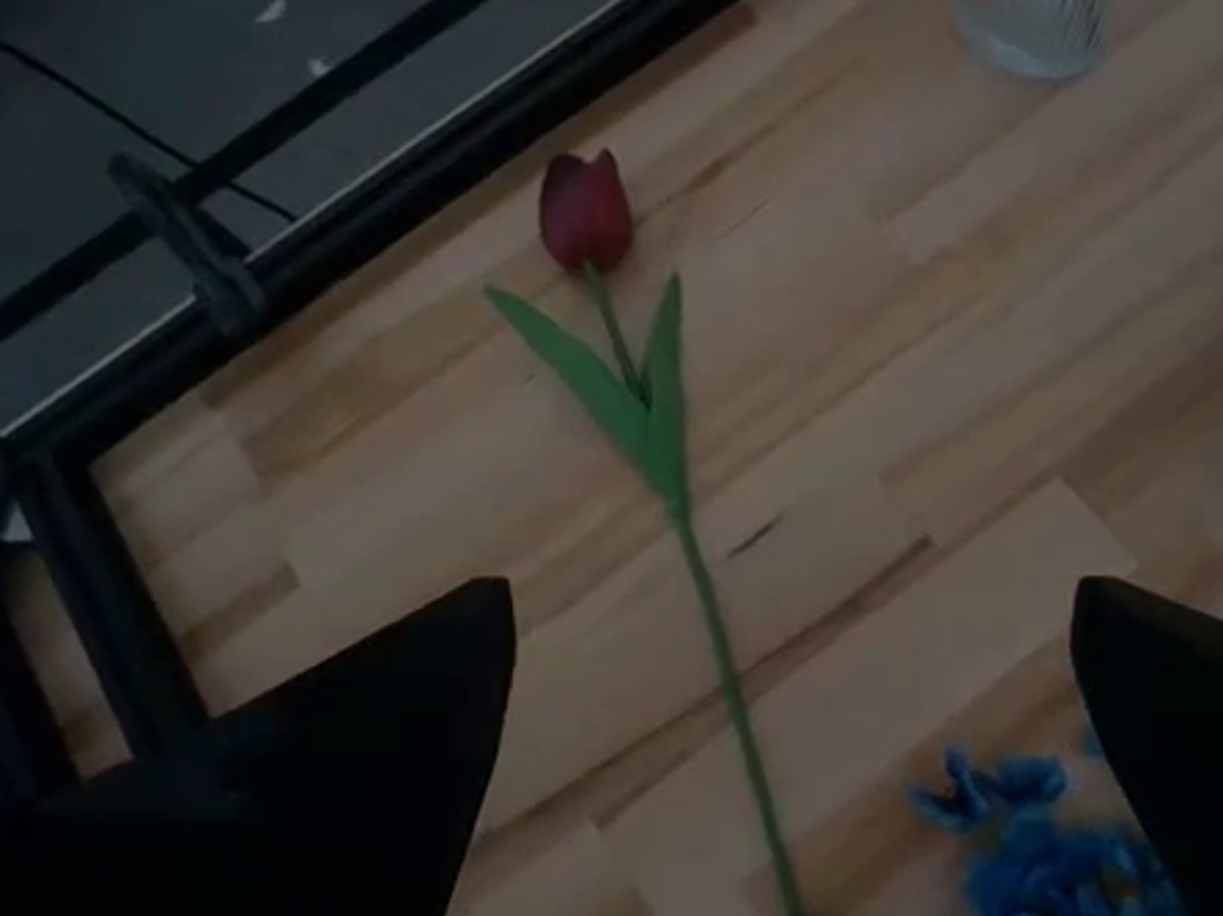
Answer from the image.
How wide must the gripper open to fit around the red tulip near (585,207)? Use millimeters.
34 mm
distance camera the green stem near (675,514)
Use millimeters.
332 mm
How far would I have to move to get from the green stem near (675,514) to the red tulip near (585,207) in a straight line? Use millimeters.
125 mm
